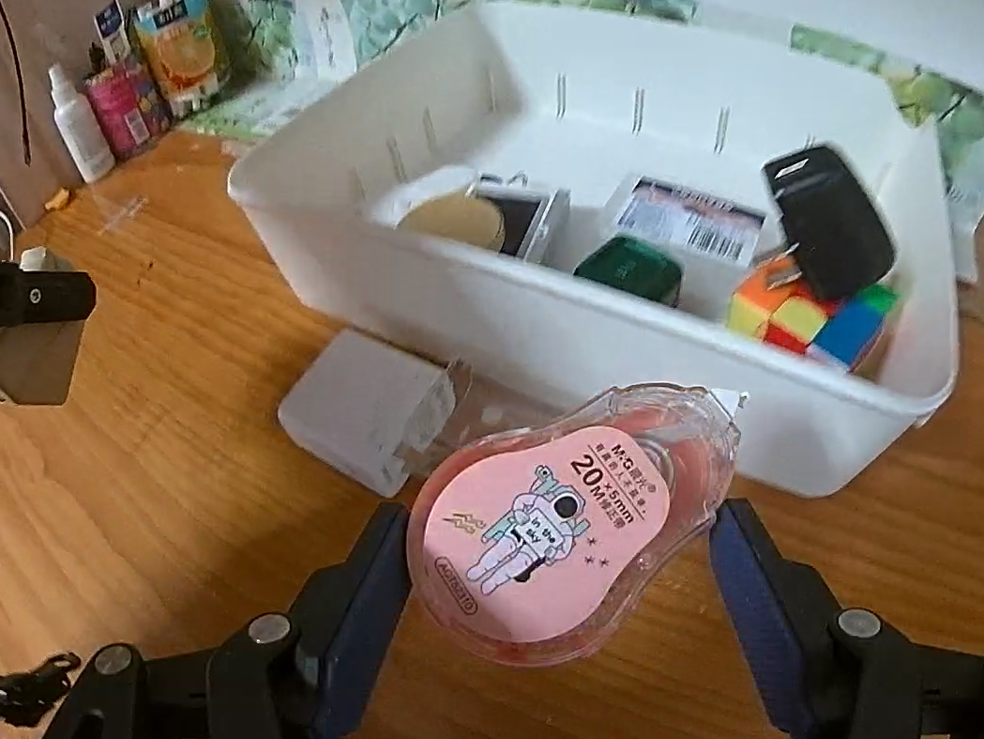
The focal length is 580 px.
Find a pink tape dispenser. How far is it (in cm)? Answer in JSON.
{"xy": [538, 538], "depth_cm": 10.5}
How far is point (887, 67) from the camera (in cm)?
28.1
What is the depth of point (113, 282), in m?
0.332
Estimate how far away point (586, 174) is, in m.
0.364
